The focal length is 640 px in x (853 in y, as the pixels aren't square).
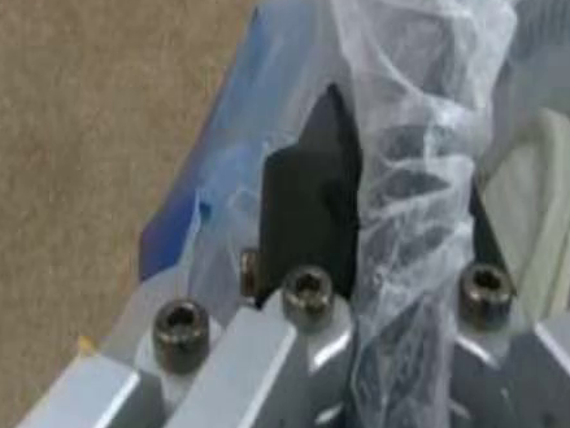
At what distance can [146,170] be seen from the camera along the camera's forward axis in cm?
46.1

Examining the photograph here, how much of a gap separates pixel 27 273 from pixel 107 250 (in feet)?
0.17

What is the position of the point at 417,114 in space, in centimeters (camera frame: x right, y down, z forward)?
(2.3, -1.3, 11.1)

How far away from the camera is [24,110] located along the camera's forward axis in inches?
17.58

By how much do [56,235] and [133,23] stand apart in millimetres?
141

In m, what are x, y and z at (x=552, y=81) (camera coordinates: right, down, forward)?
(0.084, -0.031, 0.195)

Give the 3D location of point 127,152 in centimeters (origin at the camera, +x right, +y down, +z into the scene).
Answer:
(-11.4, -3.4, 46.1)

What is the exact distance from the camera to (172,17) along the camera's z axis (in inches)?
19.87

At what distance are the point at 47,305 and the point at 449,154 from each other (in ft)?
1.19

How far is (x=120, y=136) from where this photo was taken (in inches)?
18.21

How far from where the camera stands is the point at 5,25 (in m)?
0.46

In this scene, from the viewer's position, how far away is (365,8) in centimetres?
11.9

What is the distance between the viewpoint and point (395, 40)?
0.12 m

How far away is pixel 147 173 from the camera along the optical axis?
46.1 cm

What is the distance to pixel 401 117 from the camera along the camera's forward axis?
4.39 inches
